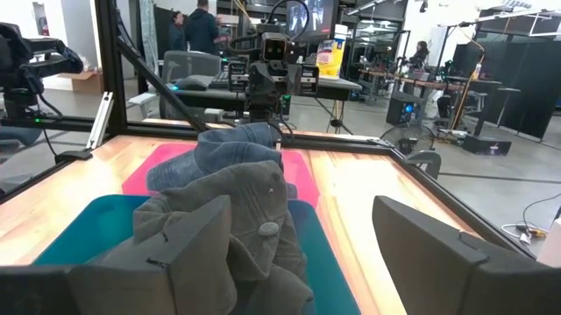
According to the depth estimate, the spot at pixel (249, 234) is 253 millimetres from the camera.
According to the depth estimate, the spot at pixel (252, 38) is 606 millimetres from the camera.
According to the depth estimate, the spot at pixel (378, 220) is 103 millimetres from the camera.
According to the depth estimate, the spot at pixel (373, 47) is 4902 millimetres from the camera.
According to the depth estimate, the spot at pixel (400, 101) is 4295 millimetres from the camera.
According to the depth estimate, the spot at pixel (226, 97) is 1126 millimetres from the camera.
